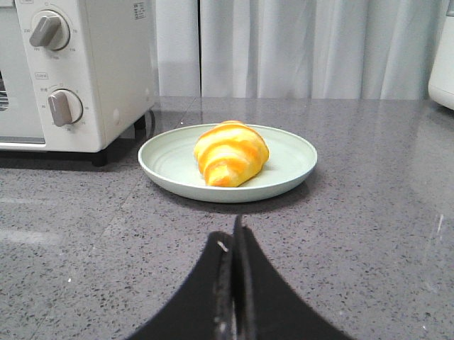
Query: Along the tool's pointing axis, how far past the tip is the plate located at x=291, y=166? A rough figure will do.
Result: Depth-wise, along the approach, the plate located at x=291, y=166 lies in front of the fingers by 27 cm.
Query: Does the end effector have to travel left to line up with the plate located at x=291, y=166? (Y/N)
Result: N
